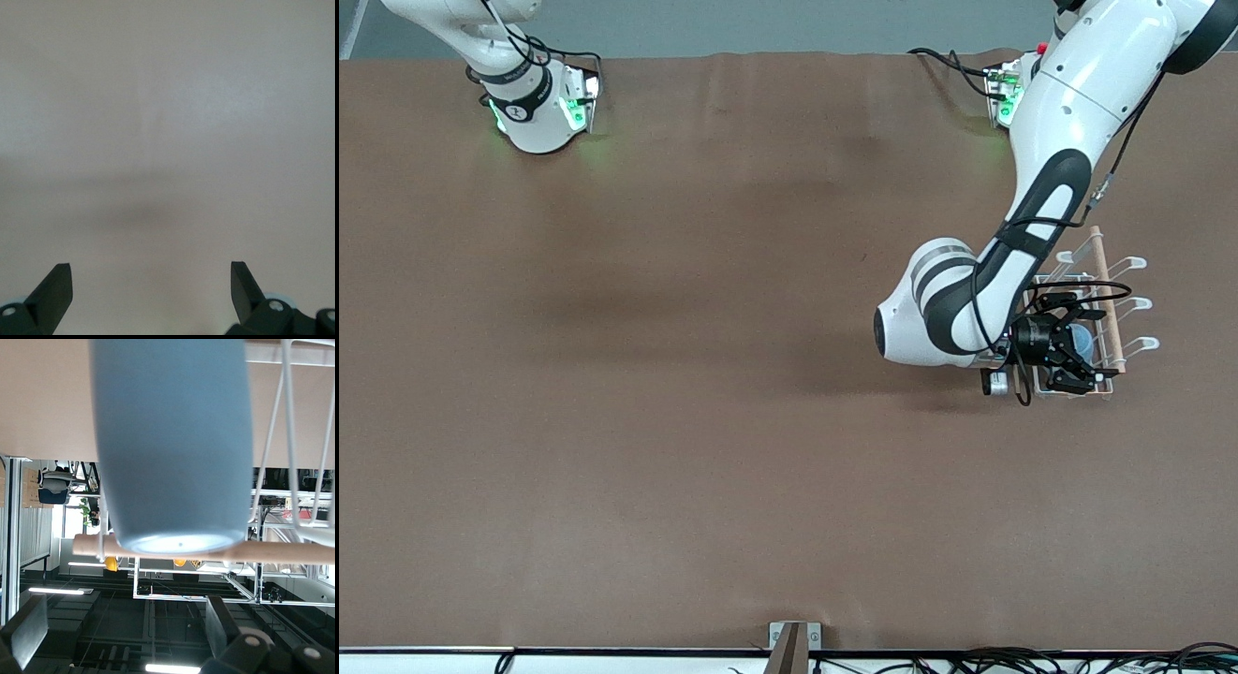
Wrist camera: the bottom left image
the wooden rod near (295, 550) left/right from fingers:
right: 4.0 in
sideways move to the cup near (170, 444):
right: 0.7 in
